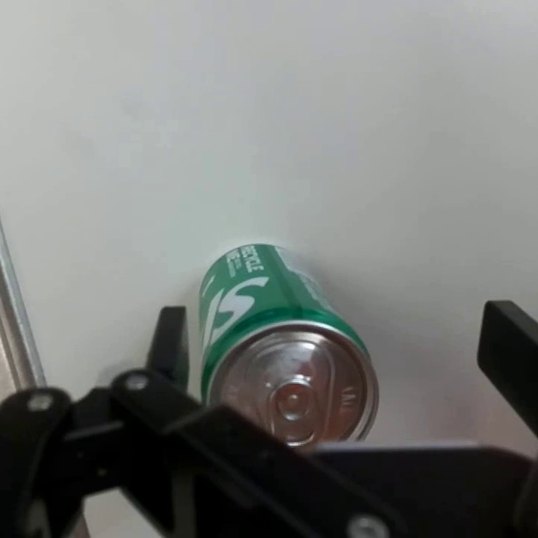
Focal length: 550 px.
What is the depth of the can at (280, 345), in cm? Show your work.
True size ≈ 5.5 cm
Opposite edges: (203, 346), (365, 344)
Size in the image = √((365 - 203)² + (346 - 344)²) = 162 px
Depth = focal length × true size / size in the image = 550 × 5.5 / 162 = 18.7 cm
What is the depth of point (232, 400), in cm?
18.0
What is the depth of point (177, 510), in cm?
10.0
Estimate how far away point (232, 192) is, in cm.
26.2
